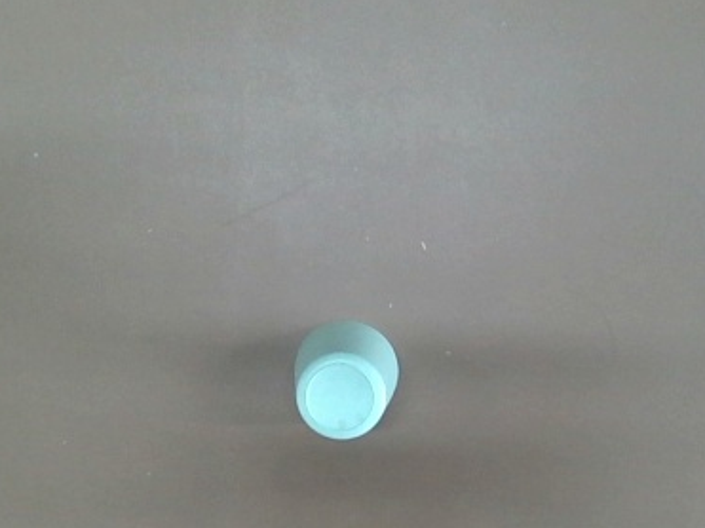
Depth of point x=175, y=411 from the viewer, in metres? Around 0.545 metres.
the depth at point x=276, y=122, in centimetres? Looks like 52.7 centimetres.
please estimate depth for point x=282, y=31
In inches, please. 20.6 inches from the camera.
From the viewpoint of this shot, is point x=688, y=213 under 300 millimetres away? no
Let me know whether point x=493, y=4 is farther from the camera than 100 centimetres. no
